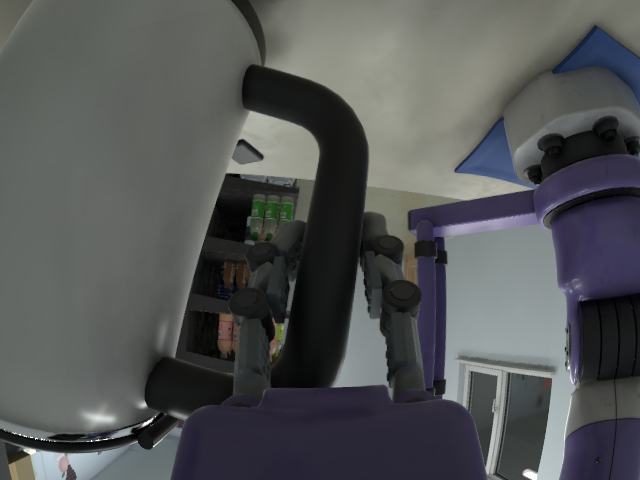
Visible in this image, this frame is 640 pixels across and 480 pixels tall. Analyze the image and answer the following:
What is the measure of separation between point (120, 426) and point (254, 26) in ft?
0.59

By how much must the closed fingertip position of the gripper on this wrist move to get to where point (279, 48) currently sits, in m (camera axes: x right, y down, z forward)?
(-0.033, -0.142, 0.058)

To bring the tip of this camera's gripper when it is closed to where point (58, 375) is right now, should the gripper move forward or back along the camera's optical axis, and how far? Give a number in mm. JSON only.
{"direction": "back", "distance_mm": 71}

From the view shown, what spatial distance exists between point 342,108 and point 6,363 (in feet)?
0.51

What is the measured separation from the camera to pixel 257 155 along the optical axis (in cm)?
23.1

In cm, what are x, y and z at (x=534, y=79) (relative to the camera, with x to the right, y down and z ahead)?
(17.3, -13.0, 17.9)

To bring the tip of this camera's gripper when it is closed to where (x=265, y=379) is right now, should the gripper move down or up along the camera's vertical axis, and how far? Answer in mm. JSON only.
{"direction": "down", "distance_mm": 37}

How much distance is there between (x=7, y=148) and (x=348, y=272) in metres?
0.12

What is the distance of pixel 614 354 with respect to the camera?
0.421ft

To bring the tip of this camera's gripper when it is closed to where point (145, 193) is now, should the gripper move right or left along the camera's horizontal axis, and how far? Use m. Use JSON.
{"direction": "left", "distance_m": 0.059}

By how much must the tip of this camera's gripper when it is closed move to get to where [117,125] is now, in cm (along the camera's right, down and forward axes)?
(-6.5, -3.9, -5.6)

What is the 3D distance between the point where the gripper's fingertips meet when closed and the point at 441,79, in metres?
0.18

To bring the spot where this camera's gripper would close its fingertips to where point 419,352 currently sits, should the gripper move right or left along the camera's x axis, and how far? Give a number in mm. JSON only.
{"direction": "right", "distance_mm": 25}

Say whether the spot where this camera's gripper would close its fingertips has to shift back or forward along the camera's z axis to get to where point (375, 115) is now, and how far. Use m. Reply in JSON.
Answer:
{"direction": "forward", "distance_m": 0.131}

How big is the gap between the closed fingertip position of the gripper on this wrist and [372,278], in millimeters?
34

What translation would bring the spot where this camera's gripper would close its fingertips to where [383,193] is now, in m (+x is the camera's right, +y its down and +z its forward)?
(0.547, -0.406, 2.446)

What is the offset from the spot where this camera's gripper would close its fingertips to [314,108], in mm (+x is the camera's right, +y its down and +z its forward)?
(-6, -61, -5)

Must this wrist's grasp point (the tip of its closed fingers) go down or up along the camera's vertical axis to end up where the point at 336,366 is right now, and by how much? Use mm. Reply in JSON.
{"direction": "down", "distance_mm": 41}

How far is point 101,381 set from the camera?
7.2cm

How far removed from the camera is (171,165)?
94 millimetres
